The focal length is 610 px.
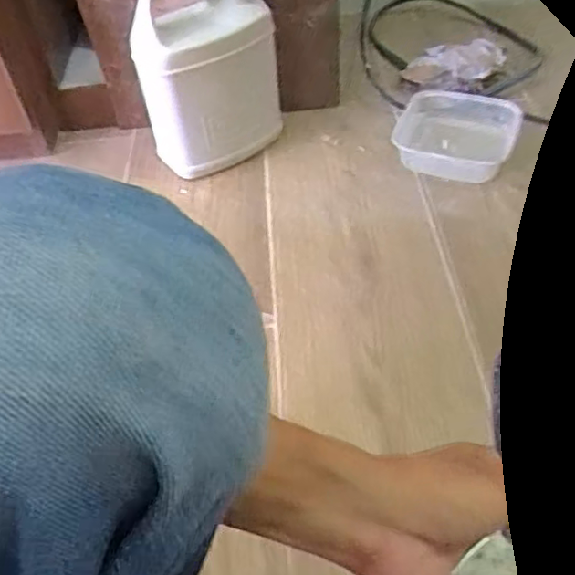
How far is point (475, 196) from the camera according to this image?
838 mm

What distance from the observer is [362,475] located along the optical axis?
280 millimetres

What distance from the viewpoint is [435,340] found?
0.664m

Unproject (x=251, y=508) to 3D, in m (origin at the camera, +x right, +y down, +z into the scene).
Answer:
(-0.017, 0.103, 0.286)

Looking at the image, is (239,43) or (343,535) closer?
(343,535)

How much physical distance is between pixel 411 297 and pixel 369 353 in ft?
0.316

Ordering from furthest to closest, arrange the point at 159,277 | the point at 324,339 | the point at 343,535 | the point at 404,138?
the point at 404,138 > the point at 324,339 > the point at 343,535 > the point at 159,277

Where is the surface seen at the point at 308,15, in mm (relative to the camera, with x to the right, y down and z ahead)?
(33, -421, 952)

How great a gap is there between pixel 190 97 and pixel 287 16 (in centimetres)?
25.2

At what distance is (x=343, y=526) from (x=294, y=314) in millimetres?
445

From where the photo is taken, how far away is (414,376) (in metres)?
0.642

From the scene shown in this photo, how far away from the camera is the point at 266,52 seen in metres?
0.837

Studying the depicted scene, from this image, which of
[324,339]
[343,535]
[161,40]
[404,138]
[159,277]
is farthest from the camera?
[404,138]

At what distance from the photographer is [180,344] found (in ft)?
0.458

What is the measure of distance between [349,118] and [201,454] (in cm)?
90.6

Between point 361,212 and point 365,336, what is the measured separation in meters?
0.219

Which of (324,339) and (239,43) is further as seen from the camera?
(239,43)

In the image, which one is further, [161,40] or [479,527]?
[161,40]

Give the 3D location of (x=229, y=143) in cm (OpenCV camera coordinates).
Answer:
(-8.2, -20.4, 87.0)

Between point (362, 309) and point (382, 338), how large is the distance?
0.048 metres

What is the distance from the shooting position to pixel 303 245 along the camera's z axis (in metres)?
0.787

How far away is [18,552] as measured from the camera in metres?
0.136

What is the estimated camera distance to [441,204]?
32.85 inches
